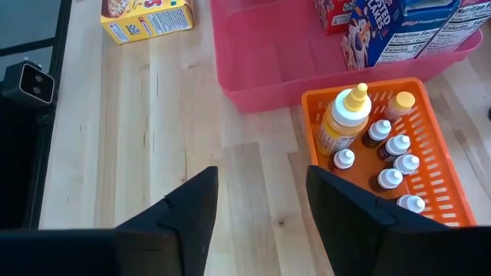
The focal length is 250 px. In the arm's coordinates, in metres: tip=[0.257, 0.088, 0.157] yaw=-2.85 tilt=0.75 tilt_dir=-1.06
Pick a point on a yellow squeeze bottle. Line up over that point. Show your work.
Yellow squeeze bottle: at (342, 123)
Spot straight below the gripper: (285, 209)
Offset right in the image ≈ 0.051 m
Offset up in the image ≈ 0.058 m
Image right, in the arm's axes = (cos(yaw), sin(yaw)) = (cos(-2.85), sin(-2.85)) = (-0.958, -0.287)
Image up, in the arm's axes = (-sin(yaw), cos(yaw)) = (0.287, -0.958)
Move = offset right × image right + offset up × image up = 0.051 × (-0.958, -0.287) + 0.058 × (0.287, -0.958) = (-0.032, -0.070) m
Target = tip + move = (0.257, 0.088) + (-0.032, -0.070) = (0.225, 0.018) m
Length of the move = √((-0.032)² + (-0.070)²) = 0.077 m
Lined up to begin with (within 0.02 m)? 0.077 ≥ 0.02, so no
